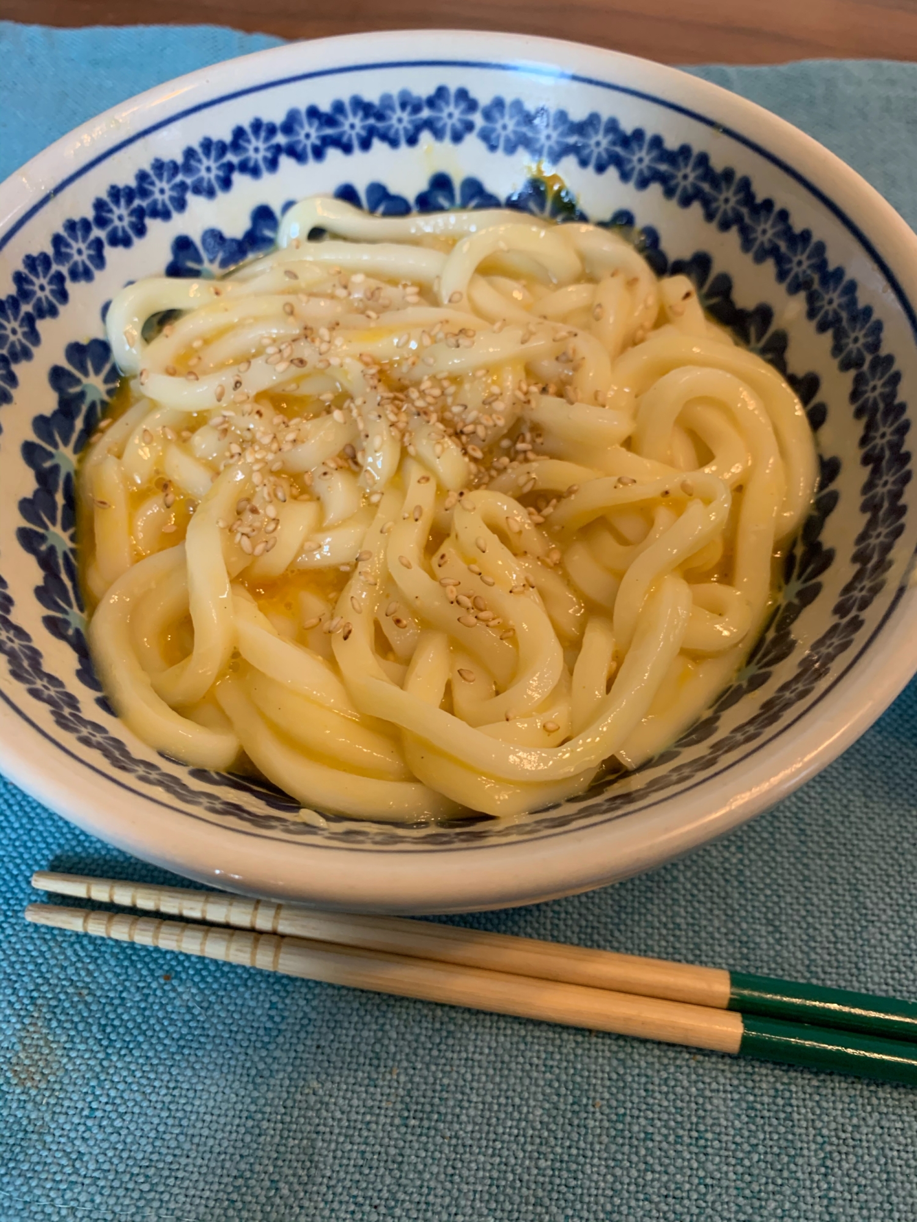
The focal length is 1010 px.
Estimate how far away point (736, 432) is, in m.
0.198
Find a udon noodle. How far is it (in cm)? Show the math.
Pixel: (434, 509)
Endpoints: (85, 546), (813, 473)
Span in the image = sqrt((813 - 85)^2 + (546 - 473)^2) = 732 px
Real span: about 14.0 cm
Distance from the camera = focal length * real span / span in the image = 1010 * 14.0 / 732 = 19.3 cm
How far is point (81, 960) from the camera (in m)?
0.178
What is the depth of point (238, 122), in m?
0.217
